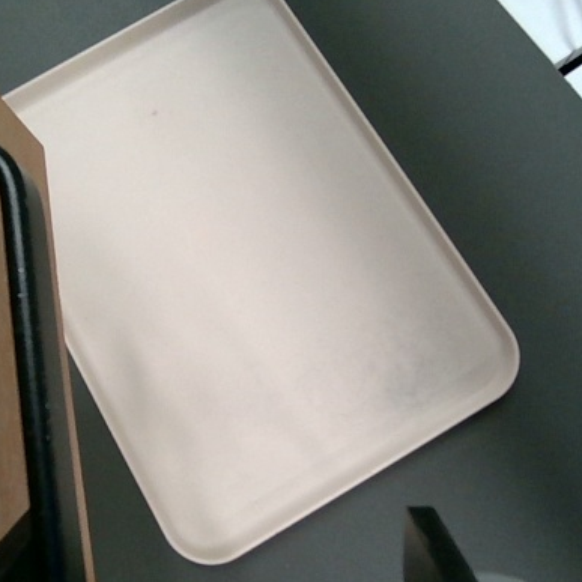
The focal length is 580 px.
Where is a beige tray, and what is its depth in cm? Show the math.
Pixel: (280, 325)
Edges: (103, 42), (364, 478)
Span in pixels = √((364 - 103)² + (478 - 42)²) = 508 px
Actual span ≈ 38.1 cm
Depth = focal length × actual span / span in pixels = 580 × 38.1 / 508 = 43.5 cm
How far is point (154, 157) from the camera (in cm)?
43.6
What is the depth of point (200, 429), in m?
0.400
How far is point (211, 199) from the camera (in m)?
0.428
